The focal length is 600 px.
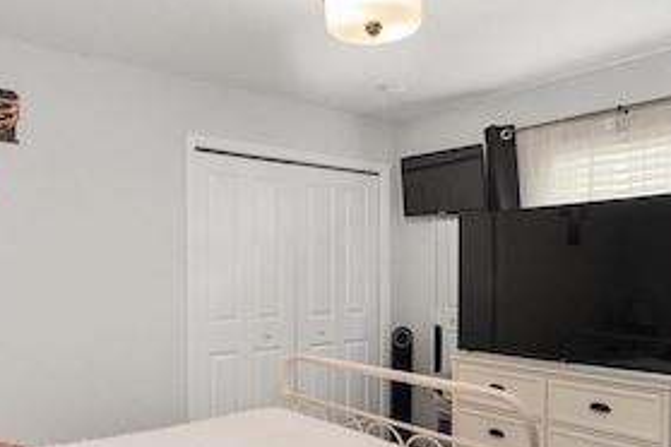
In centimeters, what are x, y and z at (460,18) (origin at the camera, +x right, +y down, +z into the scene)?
(53, -87, 264)

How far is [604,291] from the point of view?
2895 millimetres

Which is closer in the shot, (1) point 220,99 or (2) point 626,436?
(2) point 626,436

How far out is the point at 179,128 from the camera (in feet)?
11.1

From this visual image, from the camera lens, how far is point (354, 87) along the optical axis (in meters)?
3.65

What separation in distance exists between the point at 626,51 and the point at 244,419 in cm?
258

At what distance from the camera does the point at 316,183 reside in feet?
13.2

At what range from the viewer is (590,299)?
9.64 ft

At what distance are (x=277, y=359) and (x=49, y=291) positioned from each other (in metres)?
1.45

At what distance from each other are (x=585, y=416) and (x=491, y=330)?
694 mm

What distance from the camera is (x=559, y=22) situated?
2.72 m

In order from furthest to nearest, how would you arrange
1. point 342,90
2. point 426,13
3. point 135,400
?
point 342,90
point 135,400
point 426,13

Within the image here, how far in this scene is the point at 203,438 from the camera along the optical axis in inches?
87.0

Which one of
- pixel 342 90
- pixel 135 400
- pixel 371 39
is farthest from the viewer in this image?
pixel 342 90

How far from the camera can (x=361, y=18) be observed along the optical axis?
1.89 m

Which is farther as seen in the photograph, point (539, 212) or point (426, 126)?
point (426, 126)

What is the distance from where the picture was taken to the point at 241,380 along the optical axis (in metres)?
3.57

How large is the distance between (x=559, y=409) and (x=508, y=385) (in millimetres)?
277

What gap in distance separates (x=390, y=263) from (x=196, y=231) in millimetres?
1573

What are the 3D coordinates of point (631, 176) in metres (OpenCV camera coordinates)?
(1.54, -0.23, 3.18)

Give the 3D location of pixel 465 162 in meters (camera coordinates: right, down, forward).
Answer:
(0.84, -0.38, 3.94)

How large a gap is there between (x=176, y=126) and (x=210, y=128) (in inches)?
8.3

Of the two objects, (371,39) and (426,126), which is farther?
(426,126)
